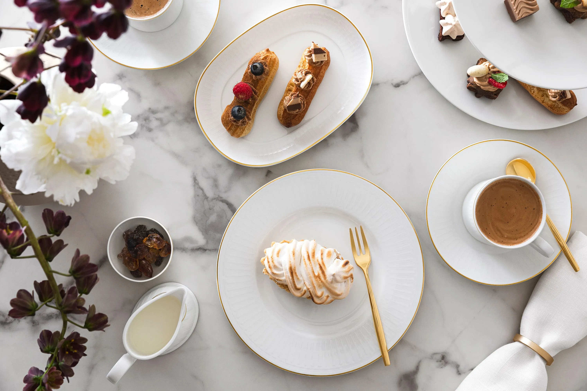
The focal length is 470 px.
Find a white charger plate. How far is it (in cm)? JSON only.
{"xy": [329, 225], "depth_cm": 50.8}
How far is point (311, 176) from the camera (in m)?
0.49
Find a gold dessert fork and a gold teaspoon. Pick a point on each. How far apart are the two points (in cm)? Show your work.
Gold dessert fork: pixel (364, 266), depth ≈ 49.7 cm
Gold teaspoon: pixel (531, 177), depth ≈ 48.8 cm
Gap across the image ≈ 19.8 cm
Depth gap = 49.7 - 48.8 = 0.9 cm
Straight-line distance = sqrt(gap across the image^2 + depth gap^2) = sqrt(19.8^2 + 0.9^2) = 19.8 cm
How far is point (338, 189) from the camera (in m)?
0.49
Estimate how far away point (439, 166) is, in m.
0.52
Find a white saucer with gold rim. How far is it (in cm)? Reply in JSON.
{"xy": [457, 231], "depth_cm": 49.6}
